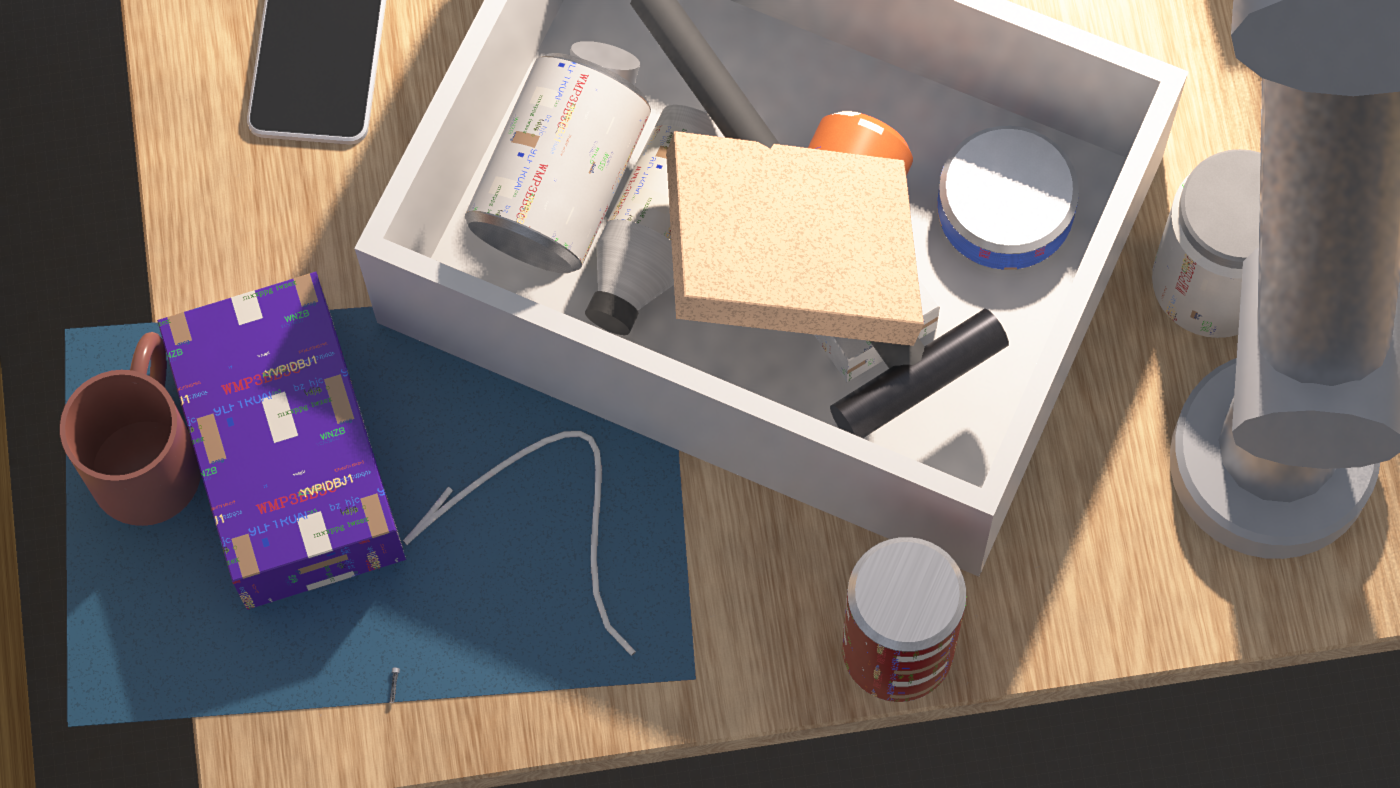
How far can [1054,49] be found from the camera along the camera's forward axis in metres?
1.90

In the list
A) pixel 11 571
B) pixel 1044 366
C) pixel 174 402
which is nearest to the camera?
pixel 1044 366

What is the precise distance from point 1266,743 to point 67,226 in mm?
1077

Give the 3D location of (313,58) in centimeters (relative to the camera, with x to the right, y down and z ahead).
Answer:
(-24.4, -21.2, 201.7)

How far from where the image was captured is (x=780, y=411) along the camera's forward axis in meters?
1.81

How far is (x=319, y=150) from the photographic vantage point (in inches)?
78.92

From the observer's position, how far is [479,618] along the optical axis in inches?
74.76

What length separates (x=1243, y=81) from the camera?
6.599 ft

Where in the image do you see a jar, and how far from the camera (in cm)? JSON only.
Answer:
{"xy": [1209, 243], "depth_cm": 184.2}

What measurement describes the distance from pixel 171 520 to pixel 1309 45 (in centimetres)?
87.1

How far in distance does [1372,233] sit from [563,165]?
0.51 meters

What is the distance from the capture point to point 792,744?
2527 mm

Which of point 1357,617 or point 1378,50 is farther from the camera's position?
point 1357,617

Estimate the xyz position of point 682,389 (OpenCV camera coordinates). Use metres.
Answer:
(-0.010, -0.003, 1.826)

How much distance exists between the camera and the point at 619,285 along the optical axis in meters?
1.92

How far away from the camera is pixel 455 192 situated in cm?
196.8

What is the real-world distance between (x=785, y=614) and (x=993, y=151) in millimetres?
313

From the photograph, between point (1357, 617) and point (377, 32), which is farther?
point (377, 32)
